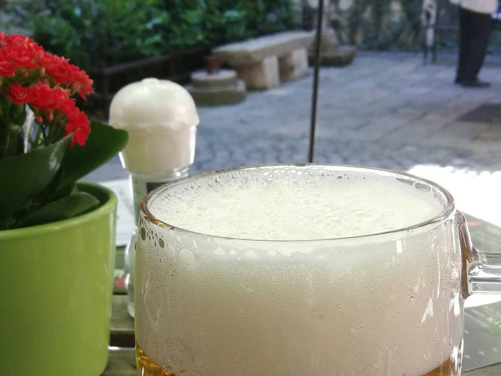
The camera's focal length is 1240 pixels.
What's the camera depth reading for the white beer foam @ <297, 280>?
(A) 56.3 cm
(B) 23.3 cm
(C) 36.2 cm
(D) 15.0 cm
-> C
